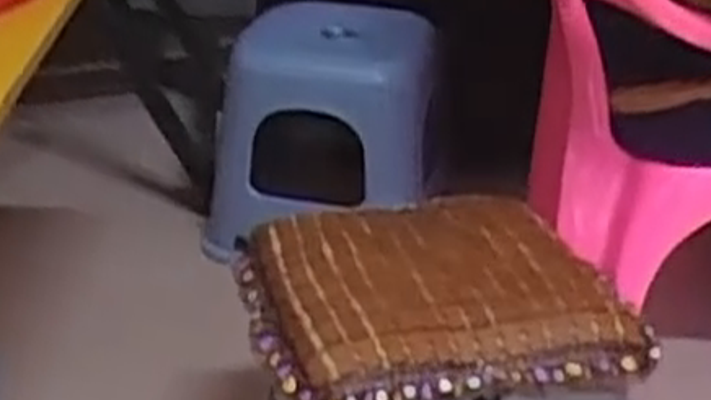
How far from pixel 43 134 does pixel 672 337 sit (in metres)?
1.037

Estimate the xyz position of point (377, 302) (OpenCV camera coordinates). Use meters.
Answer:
(0.018, 0.083, 0.974)

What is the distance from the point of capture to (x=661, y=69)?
3.930 feet

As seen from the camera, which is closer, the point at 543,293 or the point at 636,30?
the point at 543,293

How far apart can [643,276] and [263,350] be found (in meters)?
0.554

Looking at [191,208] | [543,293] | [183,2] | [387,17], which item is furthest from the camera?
[183,2]

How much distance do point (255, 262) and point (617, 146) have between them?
0.452 meters

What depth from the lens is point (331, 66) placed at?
1569mm

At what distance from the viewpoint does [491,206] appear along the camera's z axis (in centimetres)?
115.2

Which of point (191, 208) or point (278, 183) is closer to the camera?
point (278, 183)

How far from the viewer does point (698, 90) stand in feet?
3.979

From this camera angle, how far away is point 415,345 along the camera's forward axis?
3.027 ft

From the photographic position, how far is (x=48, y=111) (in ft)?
6.166

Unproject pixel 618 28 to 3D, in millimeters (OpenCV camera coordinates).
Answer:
(251, -164, 1167)

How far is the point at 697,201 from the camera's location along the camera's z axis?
50.24 inches

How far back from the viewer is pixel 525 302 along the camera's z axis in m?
0.999

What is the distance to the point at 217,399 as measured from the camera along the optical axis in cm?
132.6

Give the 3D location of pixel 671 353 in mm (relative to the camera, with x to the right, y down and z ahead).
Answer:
(387, 189, 1506)

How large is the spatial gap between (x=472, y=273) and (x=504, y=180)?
89.2 centimetres

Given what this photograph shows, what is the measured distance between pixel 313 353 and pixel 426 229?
20.7 cm

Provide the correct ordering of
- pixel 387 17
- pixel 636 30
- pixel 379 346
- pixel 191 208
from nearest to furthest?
pixel 379 346 → pixel 636 30 → pixel 387 17 → pixel 191 208

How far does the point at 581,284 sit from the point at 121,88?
96.4 cm

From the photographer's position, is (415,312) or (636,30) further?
(636,30)
